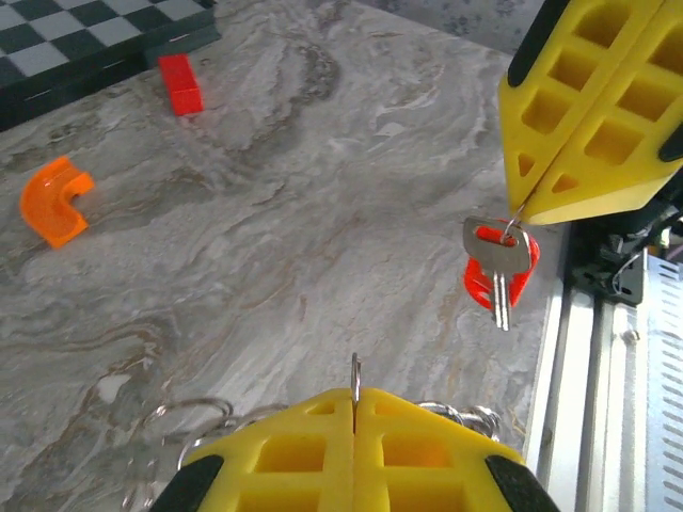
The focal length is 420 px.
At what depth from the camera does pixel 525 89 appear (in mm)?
115

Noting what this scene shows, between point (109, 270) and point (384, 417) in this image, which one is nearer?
point (384, 417)

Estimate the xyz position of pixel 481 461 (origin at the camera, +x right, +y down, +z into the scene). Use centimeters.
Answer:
(2.0, 3.1, 6.2)

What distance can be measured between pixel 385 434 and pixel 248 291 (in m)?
0.289

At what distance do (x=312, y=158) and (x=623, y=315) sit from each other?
332 mm

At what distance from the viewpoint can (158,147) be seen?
1.356 feet

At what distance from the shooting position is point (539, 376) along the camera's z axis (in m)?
0.339

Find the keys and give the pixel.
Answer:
(499,267)

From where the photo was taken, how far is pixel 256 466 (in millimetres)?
65

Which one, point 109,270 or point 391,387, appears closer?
point 391,387

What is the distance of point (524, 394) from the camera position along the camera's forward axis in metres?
0.329

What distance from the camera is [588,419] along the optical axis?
0.325 metres

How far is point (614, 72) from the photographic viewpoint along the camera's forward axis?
10.3 cm

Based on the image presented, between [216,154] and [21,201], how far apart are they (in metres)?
0.168

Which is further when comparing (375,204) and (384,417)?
(375,204)

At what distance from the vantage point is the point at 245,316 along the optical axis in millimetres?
334

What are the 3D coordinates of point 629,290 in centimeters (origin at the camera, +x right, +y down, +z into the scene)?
(26.2, 3.1, 38.4)

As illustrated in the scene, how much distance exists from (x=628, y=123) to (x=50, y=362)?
36.0 cm
